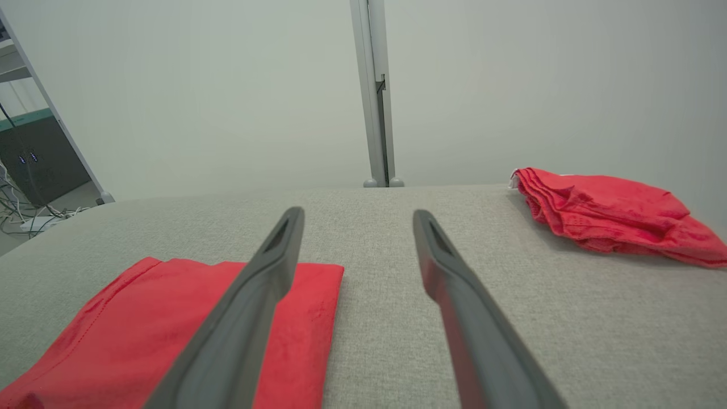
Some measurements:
Which one is farther, camera-wise: the spot at pixel column 616, row 156 or the red garment at column 165, row 324? the spot at pixel column 616, row 156
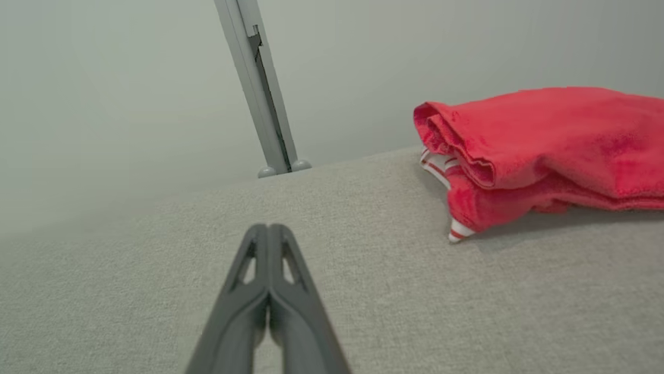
Which one is farther, camera-wise: the spot at pixel column 217, row 215 or the garment at column 586, row 146? the spot at pixel column 217, row 215
